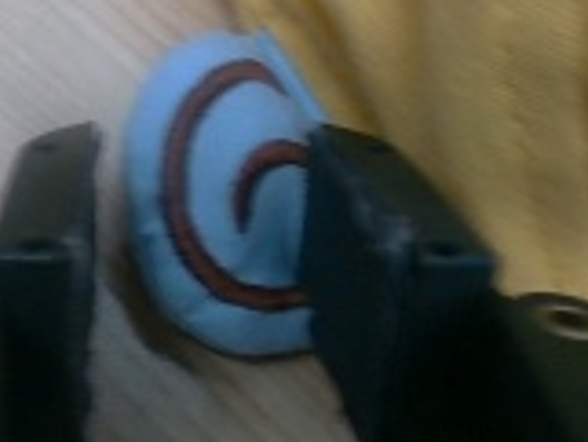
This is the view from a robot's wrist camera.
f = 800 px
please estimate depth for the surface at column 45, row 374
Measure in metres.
0.072 metres.
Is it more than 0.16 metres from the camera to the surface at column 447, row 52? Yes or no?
No.
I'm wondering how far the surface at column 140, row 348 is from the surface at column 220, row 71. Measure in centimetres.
4.0 centimetres.
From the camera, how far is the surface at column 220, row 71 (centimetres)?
10.7 centimetres.
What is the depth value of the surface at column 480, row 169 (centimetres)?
10.4 centimetres.
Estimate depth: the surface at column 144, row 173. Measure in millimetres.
98 millimetres.
